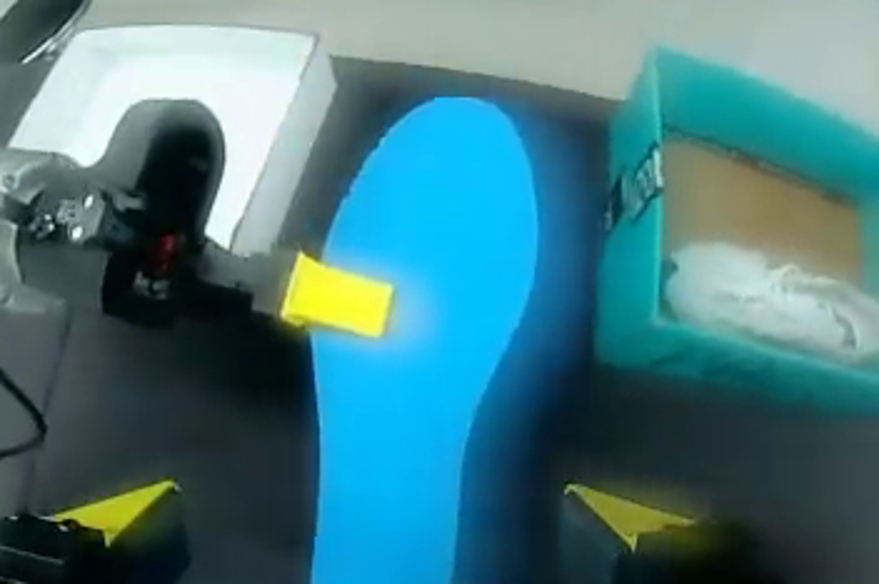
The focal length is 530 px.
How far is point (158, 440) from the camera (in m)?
0.519
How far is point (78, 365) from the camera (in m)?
0.550
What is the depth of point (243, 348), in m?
0.537
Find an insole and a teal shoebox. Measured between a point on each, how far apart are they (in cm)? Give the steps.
Insole: at (435, 220), depth ~ 21.7 cm
Teal shoebox: at (697, 98), depth ~ 45.8 cm
Difference in the image plane ~ 36.5 cm
Depth difference = 45.8 - 21.7 = 24.1 cm
Straight-line distance = sqrt(difference in the image plane**2 + depth difference**2) = sqrt(36.5**2 + 24.1**2) = 43.7 cm
